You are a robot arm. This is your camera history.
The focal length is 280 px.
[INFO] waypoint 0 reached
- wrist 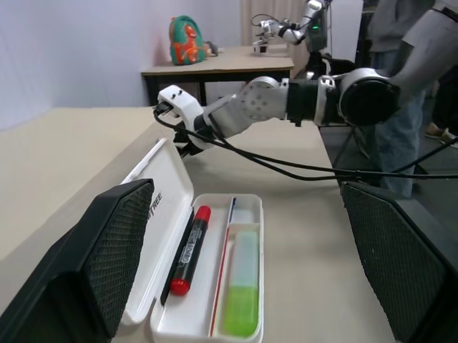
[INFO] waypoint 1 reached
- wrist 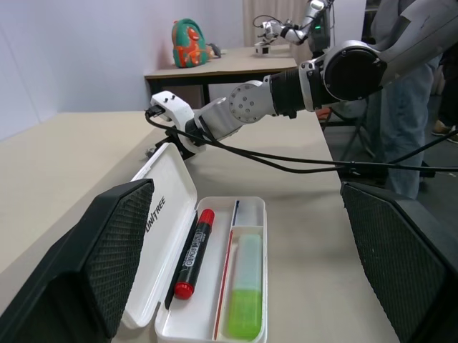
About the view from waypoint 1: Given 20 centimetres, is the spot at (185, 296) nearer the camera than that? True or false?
False.
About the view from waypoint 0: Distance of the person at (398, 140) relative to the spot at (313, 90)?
The vector from the spot at (313, 90) to the person at (398, 140) has a length of 90.7 centimetres.
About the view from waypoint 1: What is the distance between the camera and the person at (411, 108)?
From where the picture was taken, the person at (411, 108) is about 102.9 centimetres away.
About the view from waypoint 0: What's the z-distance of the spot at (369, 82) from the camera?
The depth of the spot at (369, 82) is 31.7 centimetres.
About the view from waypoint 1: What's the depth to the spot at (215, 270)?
The camera sees the spot at (215, 270) at a depth of 27.6 centimetres.
